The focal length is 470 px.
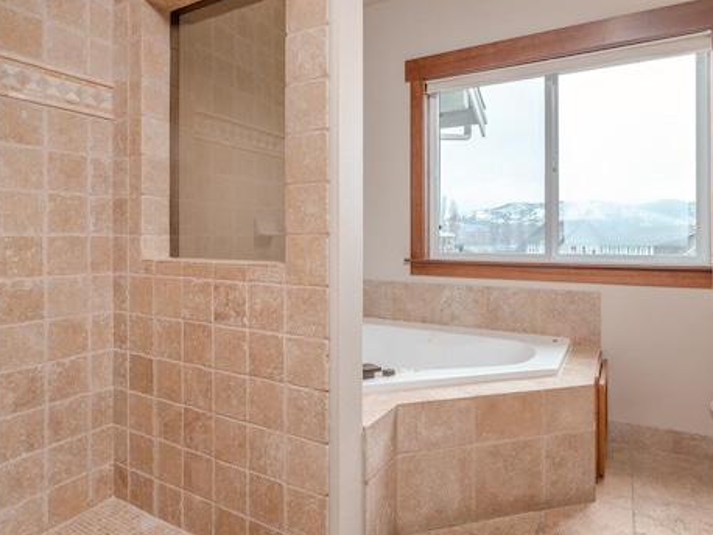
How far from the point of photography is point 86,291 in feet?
5.24

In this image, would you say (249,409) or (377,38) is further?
(377,38)

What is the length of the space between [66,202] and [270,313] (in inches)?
31.8

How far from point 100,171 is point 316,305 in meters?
0.96

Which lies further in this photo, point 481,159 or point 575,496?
point 481,159

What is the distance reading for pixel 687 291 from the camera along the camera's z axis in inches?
87.7

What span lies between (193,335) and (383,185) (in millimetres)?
1778

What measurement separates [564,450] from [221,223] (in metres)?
1.50

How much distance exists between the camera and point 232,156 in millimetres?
1541

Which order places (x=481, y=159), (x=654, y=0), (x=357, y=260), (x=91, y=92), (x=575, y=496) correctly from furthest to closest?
(x=481, y=159)
(x=654, y=0)
(x=575, y=496)
(x=91, y=92)
(x=357, y=260)

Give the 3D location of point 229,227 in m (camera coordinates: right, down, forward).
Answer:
(-0.42, -0.13, 1.54)

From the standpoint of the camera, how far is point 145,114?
61.4 inches

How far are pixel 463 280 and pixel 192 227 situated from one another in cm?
165

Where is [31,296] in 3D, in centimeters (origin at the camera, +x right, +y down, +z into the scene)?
(-101, 9, 146)

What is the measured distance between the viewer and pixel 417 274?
289cm

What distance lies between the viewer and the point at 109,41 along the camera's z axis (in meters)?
1.59

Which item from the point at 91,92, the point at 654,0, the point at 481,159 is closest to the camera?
the point at 91,92

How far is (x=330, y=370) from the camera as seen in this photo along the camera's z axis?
4.08ft

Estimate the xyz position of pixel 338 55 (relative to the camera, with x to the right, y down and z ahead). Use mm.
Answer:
(-47, -558, 1190)

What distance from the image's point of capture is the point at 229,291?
1.39 metres

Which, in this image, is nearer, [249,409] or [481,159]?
[249,409]

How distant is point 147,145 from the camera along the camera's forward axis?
157 cm

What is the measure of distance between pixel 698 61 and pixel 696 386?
1.55m
